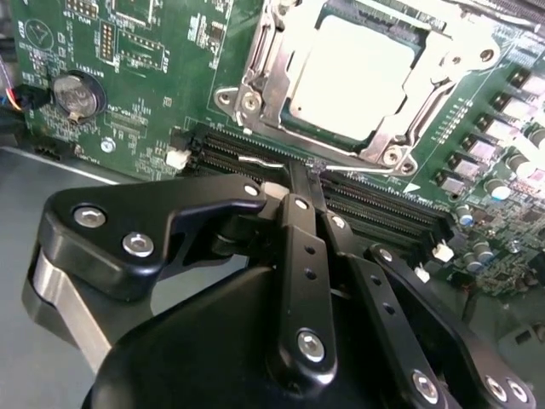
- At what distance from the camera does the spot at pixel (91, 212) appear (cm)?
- 7.5 centimeters, roughly.
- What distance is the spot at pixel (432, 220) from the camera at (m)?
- 0.180 meters from the camera.
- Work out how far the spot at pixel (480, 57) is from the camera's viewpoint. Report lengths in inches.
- Around 5.2 inches.
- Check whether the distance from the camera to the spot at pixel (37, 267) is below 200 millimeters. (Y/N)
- Y
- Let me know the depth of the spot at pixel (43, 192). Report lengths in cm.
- Depth: 16.4 centimeters.
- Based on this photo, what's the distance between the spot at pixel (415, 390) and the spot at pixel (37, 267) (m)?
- Roughly 0.084 meters in a straight line.
